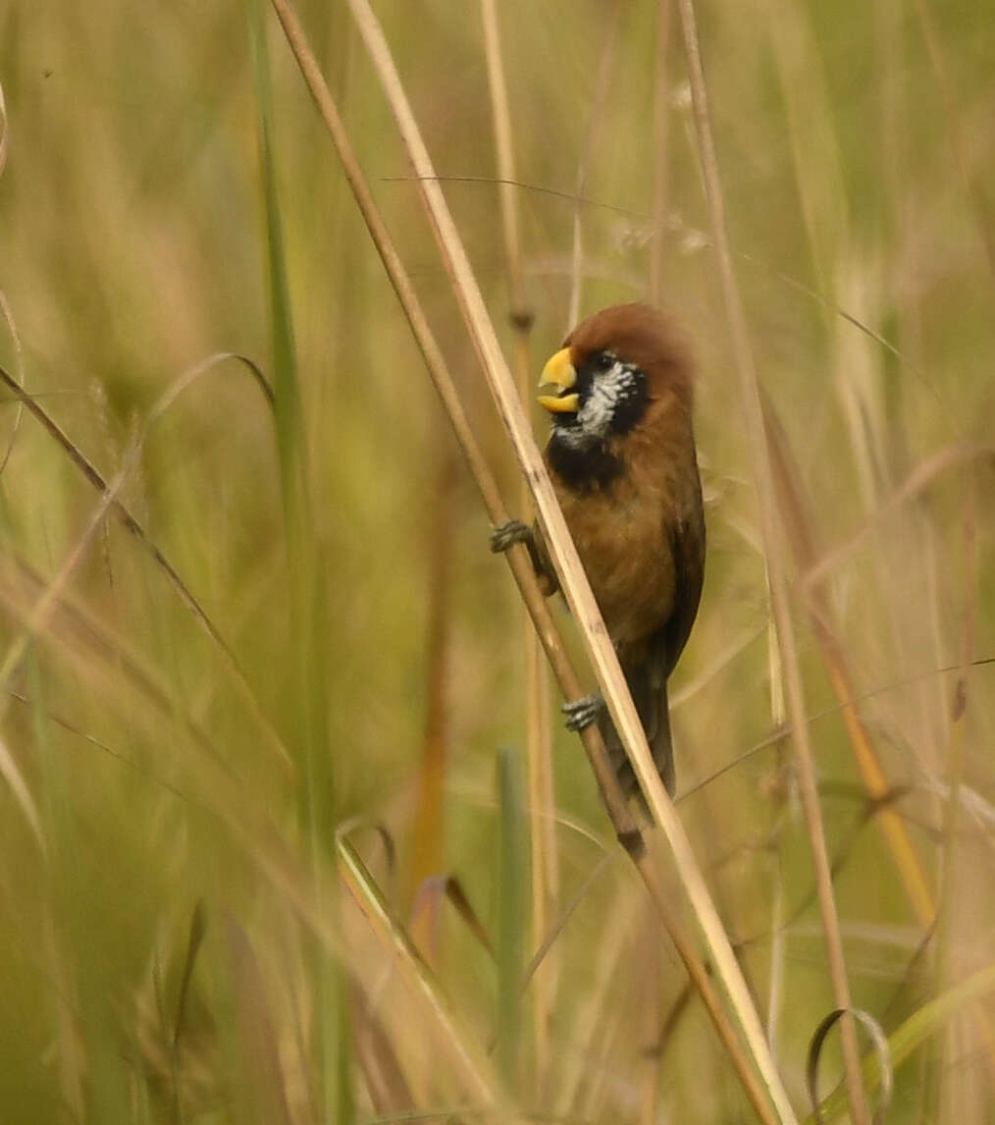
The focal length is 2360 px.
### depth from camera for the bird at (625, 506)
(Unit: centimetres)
80 cm.

